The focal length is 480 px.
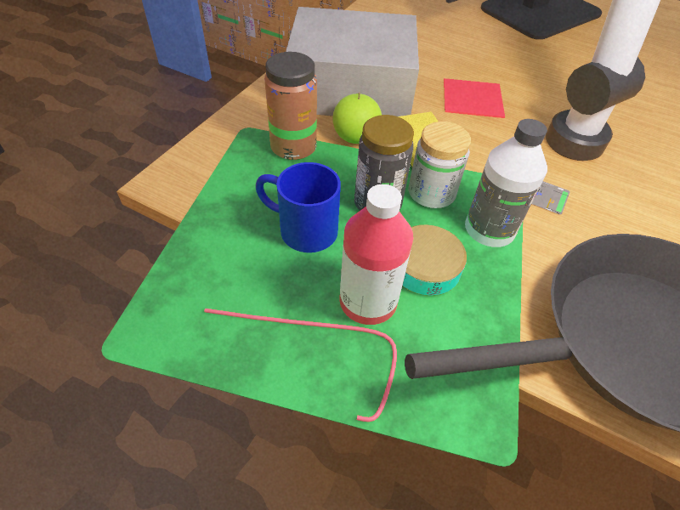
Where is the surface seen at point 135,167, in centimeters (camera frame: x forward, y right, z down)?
(158.3, -66.9, -28.5)

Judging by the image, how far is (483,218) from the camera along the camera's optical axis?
1.912ft

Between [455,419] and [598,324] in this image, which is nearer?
[455,419]

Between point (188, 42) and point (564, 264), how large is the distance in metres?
1.71

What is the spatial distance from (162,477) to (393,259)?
830 mm

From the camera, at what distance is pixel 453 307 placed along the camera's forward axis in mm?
548

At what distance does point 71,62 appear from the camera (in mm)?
1960

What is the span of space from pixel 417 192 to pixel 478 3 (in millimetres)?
648

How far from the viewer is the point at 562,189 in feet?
2.23

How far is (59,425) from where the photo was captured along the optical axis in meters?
1.06

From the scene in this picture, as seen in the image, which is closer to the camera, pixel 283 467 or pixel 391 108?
pixel 391 108

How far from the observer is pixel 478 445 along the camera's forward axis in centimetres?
45.2

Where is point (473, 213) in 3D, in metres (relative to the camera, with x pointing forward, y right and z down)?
(0.598, 0.165, -0.051)

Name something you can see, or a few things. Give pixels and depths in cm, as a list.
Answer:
- bottle (375, 257): 44.0 cm
- jar (439, 164): 58.2 cm
- mug (305, 218): 54.3 cm

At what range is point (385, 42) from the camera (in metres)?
0.74

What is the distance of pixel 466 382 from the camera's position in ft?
1.61

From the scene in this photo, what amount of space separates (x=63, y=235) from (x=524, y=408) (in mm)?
1322

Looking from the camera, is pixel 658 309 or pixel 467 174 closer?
pixel 658 309
